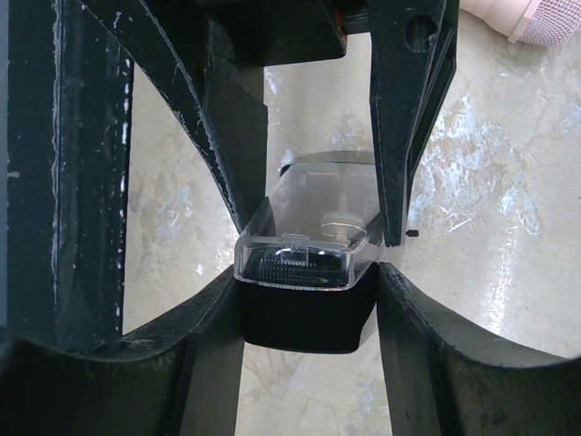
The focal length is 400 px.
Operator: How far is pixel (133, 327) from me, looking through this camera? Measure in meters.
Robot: 0.366 m
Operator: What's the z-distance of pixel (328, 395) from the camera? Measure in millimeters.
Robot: 333 mm
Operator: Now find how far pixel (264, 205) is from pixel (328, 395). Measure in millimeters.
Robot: 248 mm
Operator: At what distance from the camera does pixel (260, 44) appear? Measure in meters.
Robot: 0.162 m
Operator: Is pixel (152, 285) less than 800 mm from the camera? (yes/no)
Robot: yes
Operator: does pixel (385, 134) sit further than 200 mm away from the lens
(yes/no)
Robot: no
